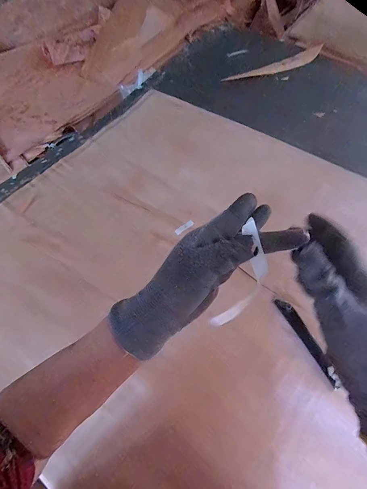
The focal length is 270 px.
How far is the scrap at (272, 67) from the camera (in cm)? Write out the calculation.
Edge pixels: (220, 81), (322, 44)
Actual span ≈ 35.2 cm
Span in the image = √((322 − 220)² + (81 − 44)²) = 109 px
Depth = focal length × actual span ÷ span in the image = 270 × 35.2 ÷ 109 = 87.2 cm
